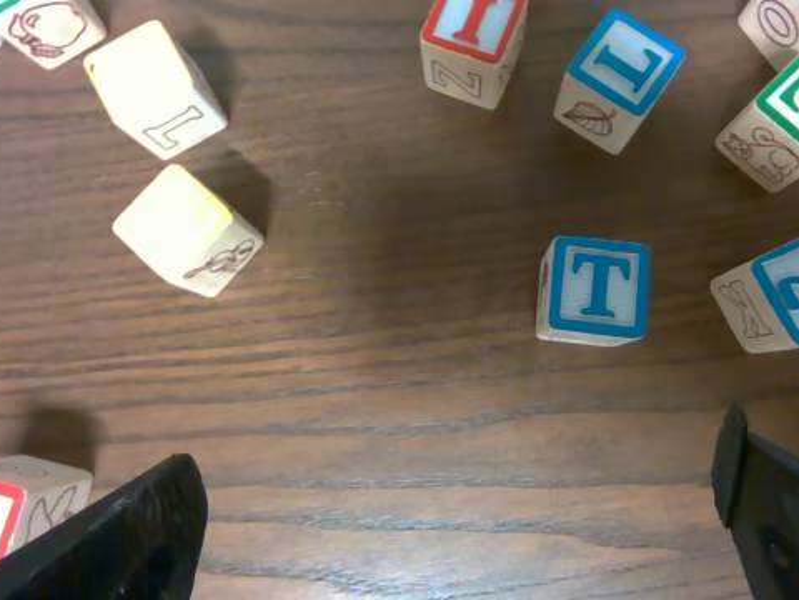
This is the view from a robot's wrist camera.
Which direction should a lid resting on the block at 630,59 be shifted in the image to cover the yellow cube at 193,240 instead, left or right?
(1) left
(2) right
(1) left
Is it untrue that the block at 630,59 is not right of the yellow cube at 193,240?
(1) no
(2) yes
(2) yes
